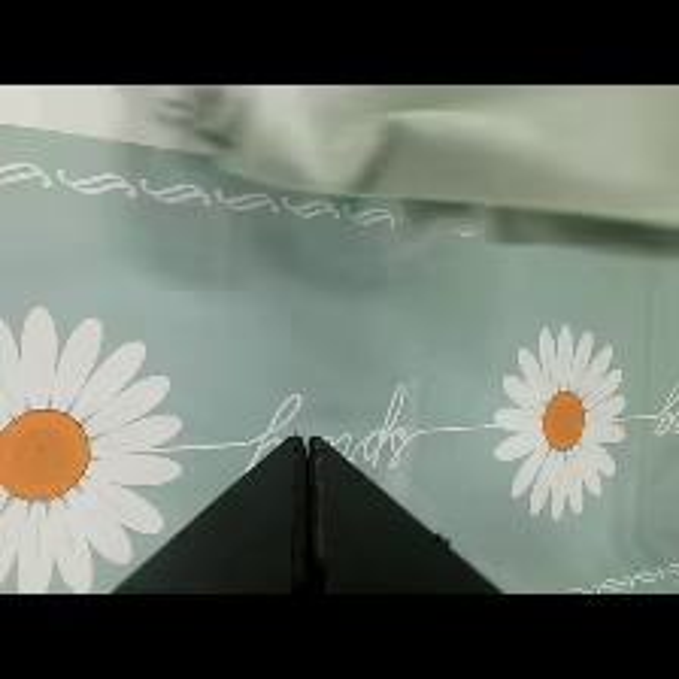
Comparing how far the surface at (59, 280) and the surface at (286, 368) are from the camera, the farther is the surface at (286, 368).
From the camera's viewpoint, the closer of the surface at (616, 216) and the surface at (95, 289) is the surface at (95, 289).
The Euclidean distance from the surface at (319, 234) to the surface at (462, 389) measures 5 in.
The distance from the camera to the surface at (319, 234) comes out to 14 in.
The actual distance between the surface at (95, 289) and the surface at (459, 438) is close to 9 in.
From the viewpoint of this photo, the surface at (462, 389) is 16 in away.
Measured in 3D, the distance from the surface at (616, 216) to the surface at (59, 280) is 14 in.
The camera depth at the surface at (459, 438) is 16 in.
